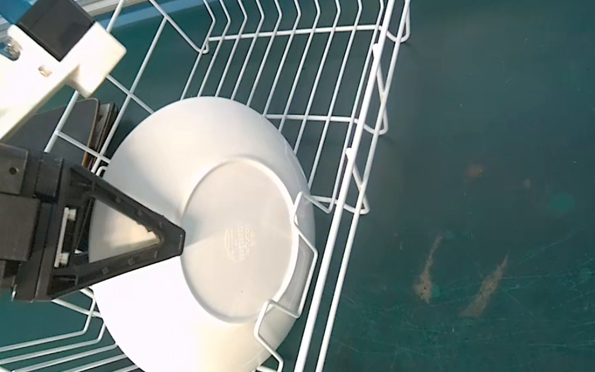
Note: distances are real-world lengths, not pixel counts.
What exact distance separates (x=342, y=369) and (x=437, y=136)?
21.2 centimetres

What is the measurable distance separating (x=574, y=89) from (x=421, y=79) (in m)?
0.132

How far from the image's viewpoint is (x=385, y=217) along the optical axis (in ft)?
1.284

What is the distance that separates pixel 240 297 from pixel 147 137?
0.111 meters

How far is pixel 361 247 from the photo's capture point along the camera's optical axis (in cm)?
38.8

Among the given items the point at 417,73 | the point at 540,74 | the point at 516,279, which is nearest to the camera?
the point at 516,279

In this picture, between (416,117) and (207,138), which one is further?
(416,117)

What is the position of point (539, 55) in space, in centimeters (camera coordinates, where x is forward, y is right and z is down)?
(40.1, 22.1, -11.1)

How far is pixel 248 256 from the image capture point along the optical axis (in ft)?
0.941

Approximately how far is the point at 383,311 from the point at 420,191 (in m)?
0.106

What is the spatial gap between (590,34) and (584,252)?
19.3cm

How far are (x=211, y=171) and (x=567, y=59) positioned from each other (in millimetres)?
330

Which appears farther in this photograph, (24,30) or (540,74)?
(540,74)

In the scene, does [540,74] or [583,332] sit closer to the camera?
[583,332]

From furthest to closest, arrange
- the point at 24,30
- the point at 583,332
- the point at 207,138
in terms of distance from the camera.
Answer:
the point at 583,332 → the point at 207,138 → the point at 24,30

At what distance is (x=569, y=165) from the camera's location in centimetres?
34.9

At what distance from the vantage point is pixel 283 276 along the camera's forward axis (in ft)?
1.004

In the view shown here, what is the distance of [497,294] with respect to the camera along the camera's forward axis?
329 millimetres

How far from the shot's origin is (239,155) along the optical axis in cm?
28.1

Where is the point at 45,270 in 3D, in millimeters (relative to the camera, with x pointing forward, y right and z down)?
(214, -124, 39)

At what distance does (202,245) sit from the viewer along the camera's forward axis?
0.879ft

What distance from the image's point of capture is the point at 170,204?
0.855 feet

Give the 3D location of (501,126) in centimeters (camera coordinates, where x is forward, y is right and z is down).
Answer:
(38.6, 18.1, -4.8)
